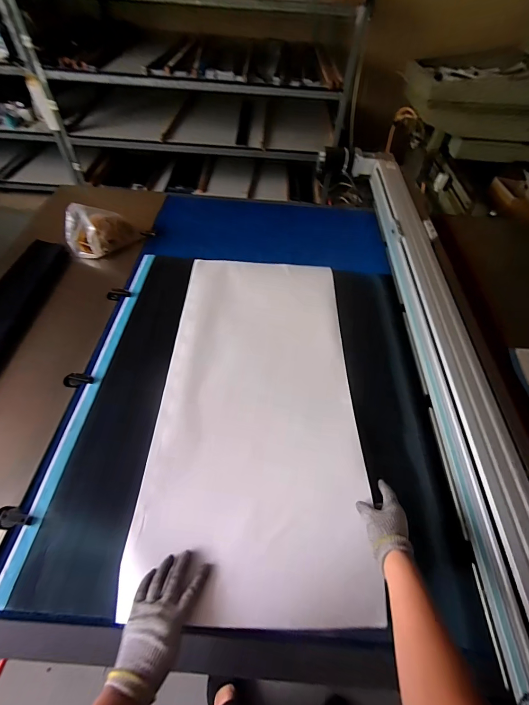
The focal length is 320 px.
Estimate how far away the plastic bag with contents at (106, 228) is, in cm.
100.2
